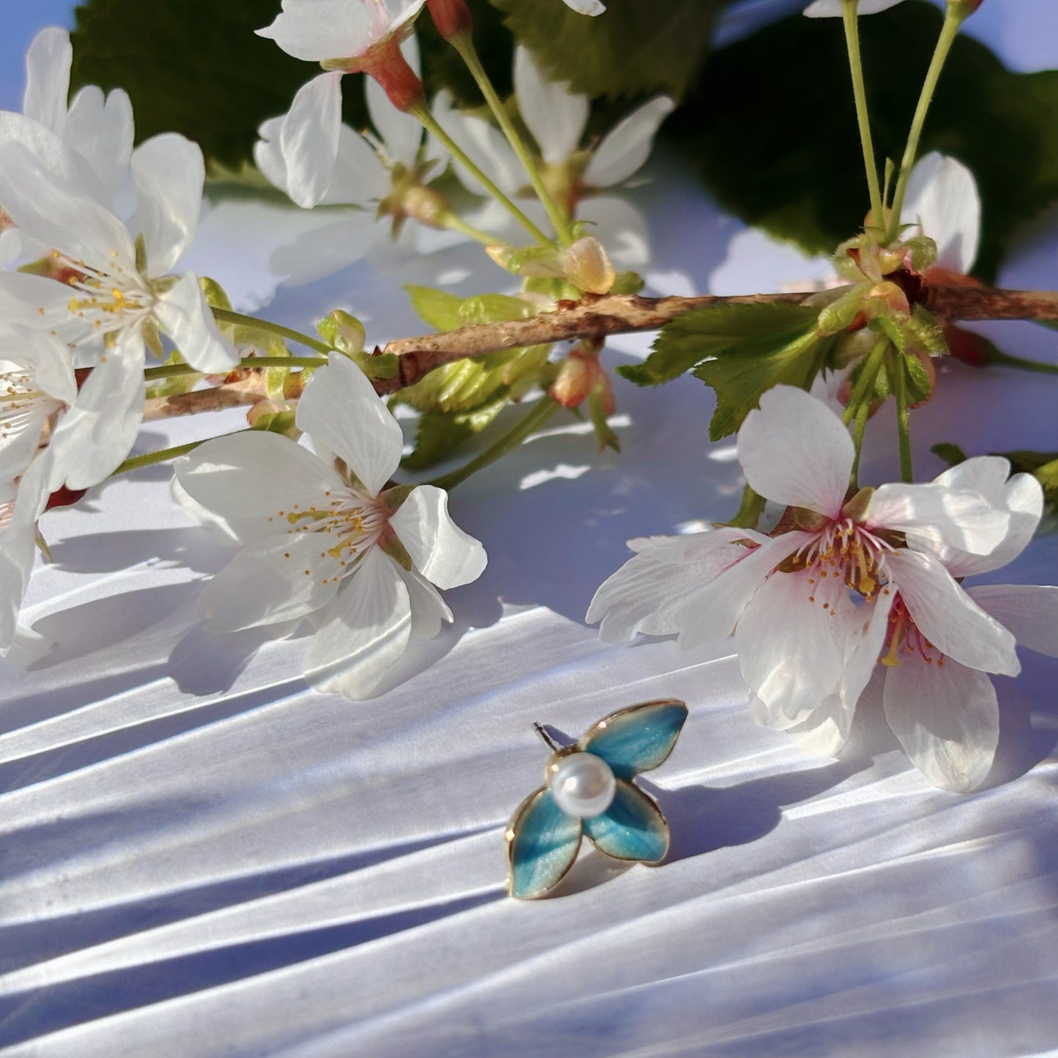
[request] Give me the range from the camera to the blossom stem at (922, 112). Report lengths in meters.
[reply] 0.144 m
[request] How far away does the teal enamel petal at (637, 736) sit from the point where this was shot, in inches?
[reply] 5.6 in
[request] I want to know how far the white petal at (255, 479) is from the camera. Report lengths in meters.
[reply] 0.145 m
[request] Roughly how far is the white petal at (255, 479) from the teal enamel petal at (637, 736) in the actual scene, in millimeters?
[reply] 39 mm
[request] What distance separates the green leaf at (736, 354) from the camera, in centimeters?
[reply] 13.9 cm
